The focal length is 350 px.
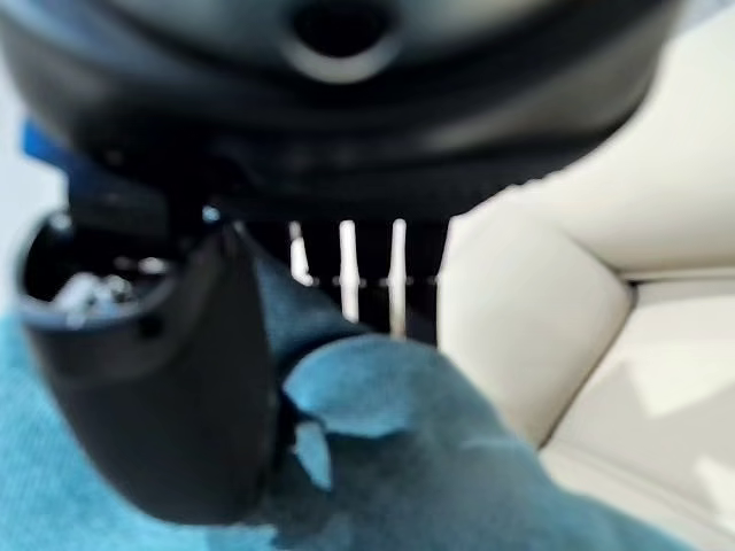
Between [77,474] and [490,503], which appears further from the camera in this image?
[490,503]

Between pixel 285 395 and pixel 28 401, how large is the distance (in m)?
0.052

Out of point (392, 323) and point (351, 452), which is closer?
point (351, 452)

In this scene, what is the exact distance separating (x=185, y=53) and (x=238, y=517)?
0.092 meters

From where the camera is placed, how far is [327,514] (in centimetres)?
8.7

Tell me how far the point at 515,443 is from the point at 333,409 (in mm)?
57

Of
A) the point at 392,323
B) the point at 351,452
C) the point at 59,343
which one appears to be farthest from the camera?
the point at 392,323

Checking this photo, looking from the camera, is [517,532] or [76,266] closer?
[76,266]

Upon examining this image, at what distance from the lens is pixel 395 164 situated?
6.2cm

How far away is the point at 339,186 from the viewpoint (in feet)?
0.218

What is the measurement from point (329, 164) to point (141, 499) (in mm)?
71

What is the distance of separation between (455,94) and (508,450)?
9.6cm

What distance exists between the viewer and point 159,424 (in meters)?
0.062

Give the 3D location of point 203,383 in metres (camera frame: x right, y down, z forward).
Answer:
(-0.031, 0.018, 0.066)

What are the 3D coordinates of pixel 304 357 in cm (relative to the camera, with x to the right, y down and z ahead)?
(-1.8, 2.0, 9.9)

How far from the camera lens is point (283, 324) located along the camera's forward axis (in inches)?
3.85

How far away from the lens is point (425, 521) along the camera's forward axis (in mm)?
91

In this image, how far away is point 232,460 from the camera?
0.076 m

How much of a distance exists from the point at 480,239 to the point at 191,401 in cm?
44.7

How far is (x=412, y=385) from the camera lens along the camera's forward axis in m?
0.101

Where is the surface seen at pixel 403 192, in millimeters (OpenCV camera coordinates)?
(8, -19, 71)

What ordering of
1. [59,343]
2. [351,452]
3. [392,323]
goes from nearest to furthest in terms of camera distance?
[59,343]
[351,452]
[392,323]

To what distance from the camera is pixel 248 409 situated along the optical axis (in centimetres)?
7.7
